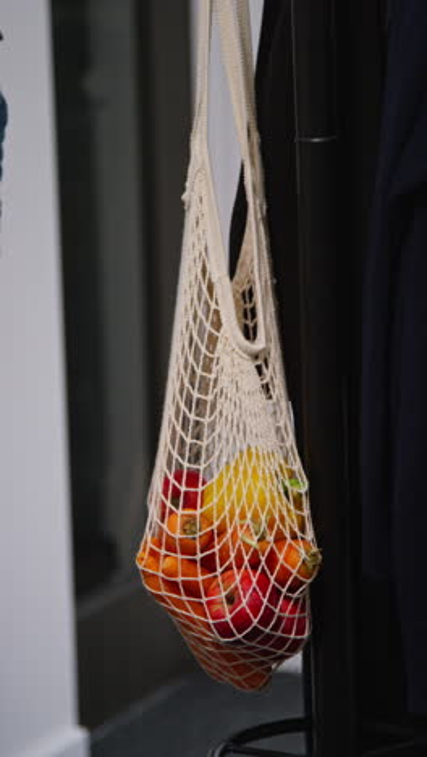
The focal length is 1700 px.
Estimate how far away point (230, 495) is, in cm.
162.5
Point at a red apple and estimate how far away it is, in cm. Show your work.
Pixel: (241, 604)
Endpoints: (211, 618), (274, 587)
Span in pixels = sqrt((274 - 211)**2 + (618 - 587)**2) = 70 px
Real span ~ 6.6 cm
Depth = focal length * real span / span in pixels = 1700 * 6.6 / 70 = 160.3 cm
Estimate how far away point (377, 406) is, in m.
1.58
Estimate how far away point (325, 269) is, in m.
1.65
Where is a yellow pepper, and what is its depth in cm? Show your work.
Pixel: (257, 495)
Endpoints: (206, 487), (301, 503)
Span in pixels = sqrt((301 - 206)**2 + (503 - 487)**2) = 96 px
Real span ~ 9.3 cm
Depth = focal length * real span / span in pixels = 1700 * 9.3 / 96 = 164.7 cm
